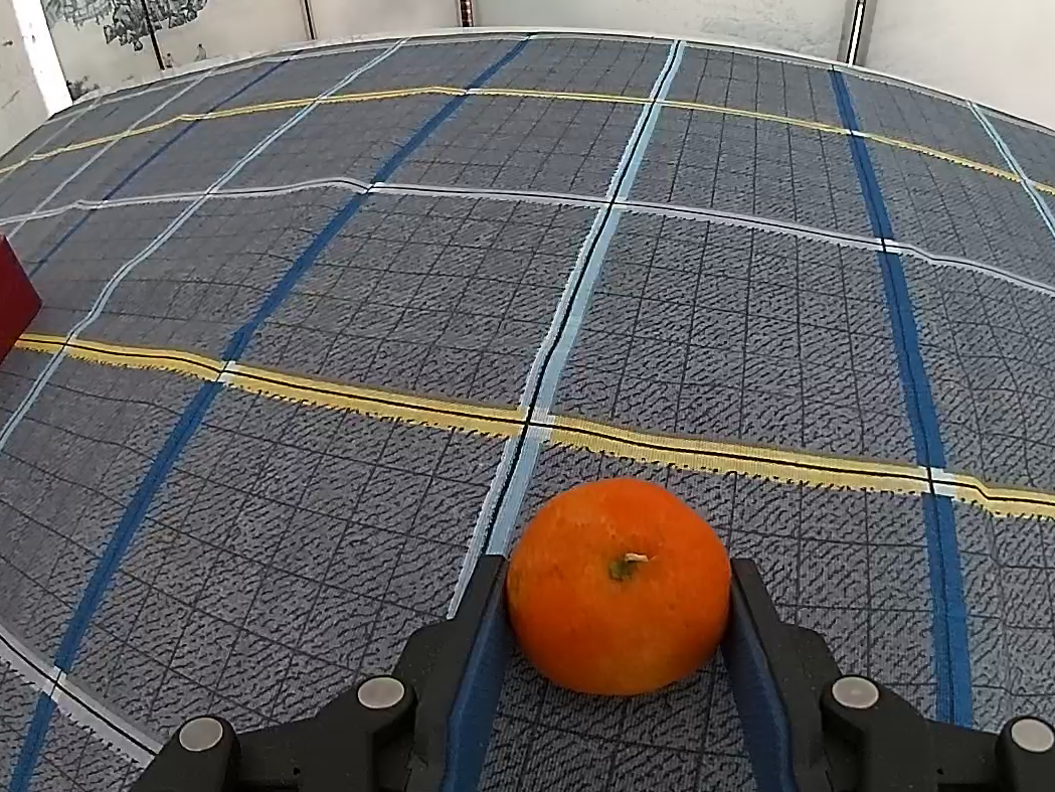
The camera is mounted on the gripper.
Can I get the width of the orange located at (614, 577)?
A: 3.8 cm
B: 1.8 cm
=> A
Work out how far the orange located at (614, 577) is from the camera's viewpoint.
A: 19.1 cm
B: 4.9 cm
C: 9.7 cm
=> C
